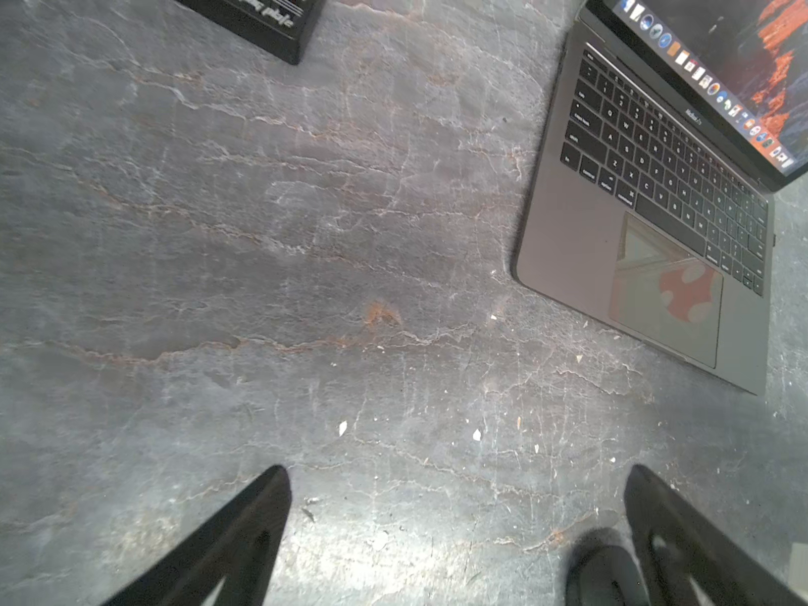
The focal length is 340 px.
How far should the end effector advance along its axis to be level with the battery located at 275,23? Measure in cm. approximately 14.0 centimeters
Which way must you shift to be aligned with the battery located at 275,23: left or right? left
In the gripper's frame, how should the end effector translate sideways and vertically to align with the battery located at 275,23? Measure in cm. left by 8.7 centimeters and up by 12.4 centimeters
